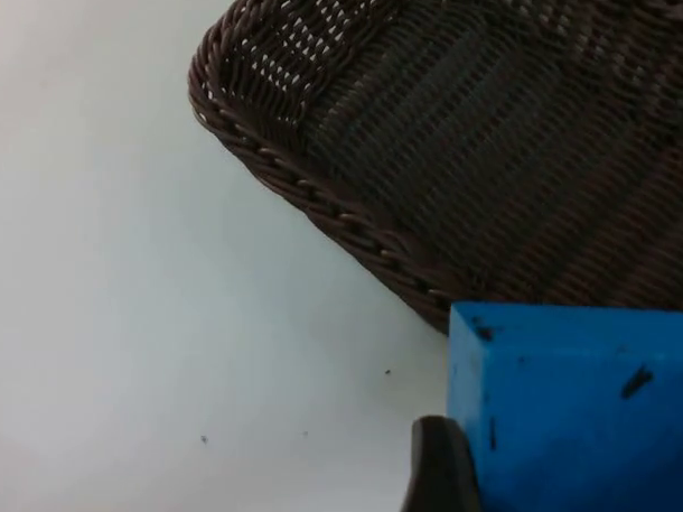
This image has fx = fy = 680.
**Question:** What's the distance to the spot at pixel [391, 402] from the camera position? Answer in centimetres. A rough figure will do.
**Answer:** 32 cm.

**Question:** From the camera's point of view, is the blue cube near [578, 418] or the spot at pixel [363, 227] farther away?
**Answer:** The spot at pixel [363, 227].

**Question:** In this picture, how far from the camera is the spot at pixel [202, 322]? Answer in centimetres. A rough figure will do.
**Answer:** 34 cm.

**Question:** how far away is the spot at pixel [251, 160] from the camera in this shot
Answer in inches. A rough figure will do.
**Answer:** 12 in.

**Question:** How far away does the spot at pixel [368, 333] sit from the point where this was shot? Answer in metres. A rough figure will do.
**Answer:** 0.33 m.

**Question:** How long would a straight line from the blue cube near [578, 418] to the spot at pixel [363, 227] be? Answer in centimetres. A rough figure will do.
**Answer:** 20 cm.

